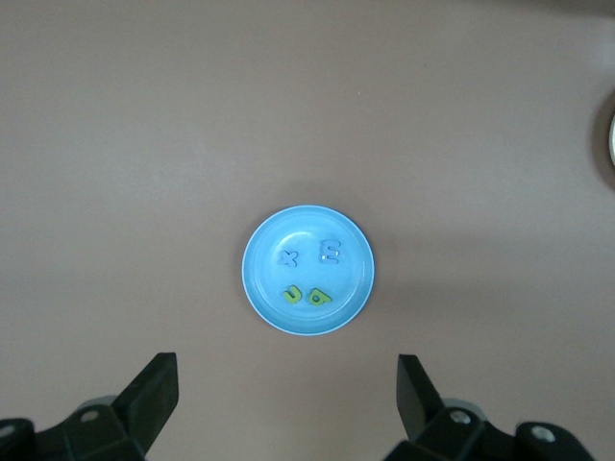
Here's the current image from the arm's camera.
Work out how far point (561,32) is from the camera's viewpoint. 56.7 cm
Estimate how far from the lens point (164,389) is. 13.8 cm
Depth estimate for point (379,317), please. 59.8 cm
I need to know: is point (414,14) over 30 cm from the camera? yes
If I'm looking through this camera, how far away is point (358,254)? 57.6 cm
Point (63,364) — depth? 59.0 cm
